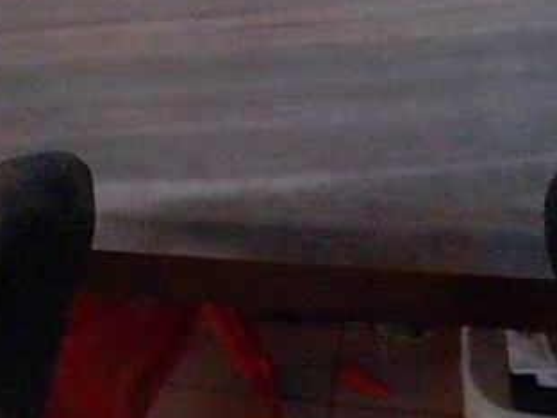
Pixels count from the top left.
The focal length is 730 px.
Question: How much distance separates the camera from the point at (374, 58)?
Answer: 186 mm.

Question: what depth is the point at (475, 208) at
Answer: 148 mm.

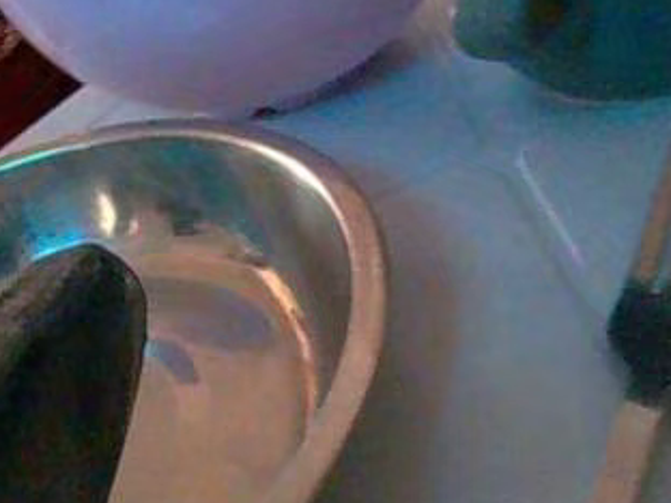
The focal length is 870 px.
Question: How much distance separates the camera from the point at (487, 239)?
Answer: 176 mm.

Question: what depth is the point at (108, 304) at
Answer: 89 mm.

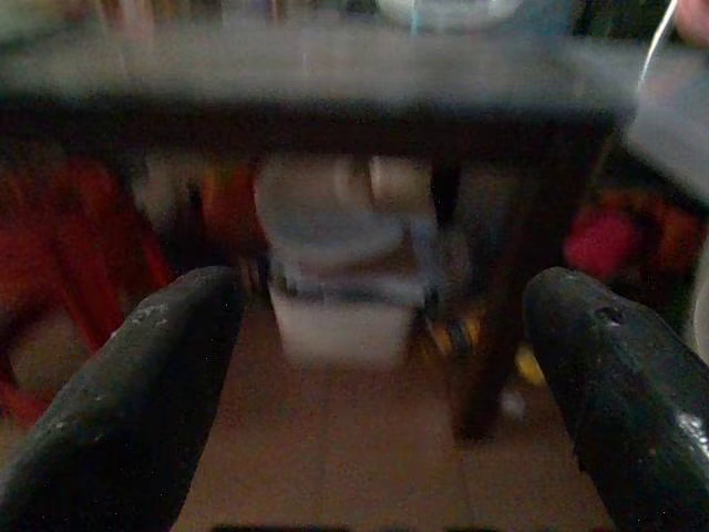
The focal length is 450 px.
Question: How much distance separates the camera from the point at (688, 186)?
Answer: 395 mm.

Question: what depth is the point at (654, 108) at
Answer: 458 mm.

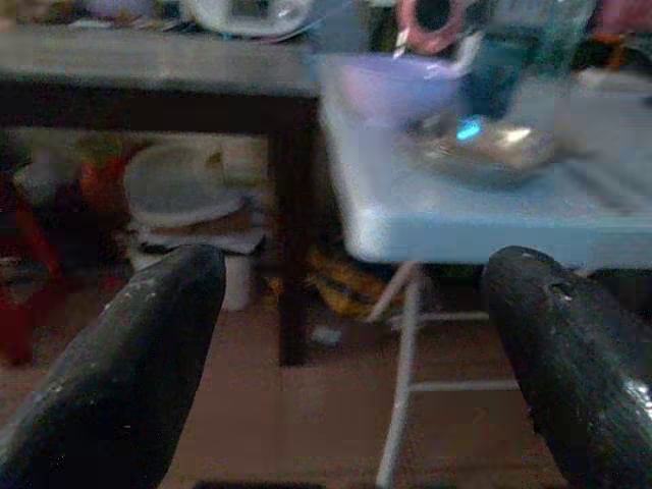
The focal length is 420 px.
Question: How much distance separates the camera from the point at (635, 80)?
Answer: 830 mm.

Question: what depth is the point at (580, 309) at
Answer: 68 mm.

